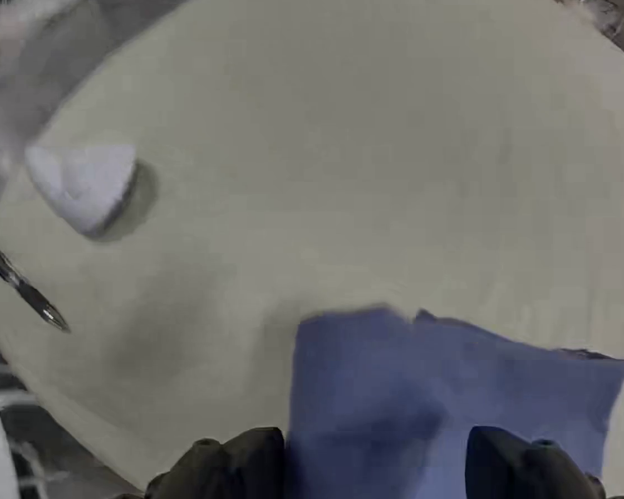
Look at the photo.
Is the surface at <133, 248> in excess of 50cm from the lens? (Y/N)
N
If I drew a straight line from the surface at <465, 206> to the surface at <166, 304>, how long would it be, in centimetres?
23.7cm
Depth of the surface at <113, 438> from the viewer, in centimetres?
17.6cm
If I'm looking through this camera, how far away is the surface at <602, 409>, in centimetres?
17.7cm
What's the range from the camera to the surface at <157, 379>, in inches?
7.6in
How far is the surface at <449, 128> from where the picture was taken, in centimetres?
26.5cm
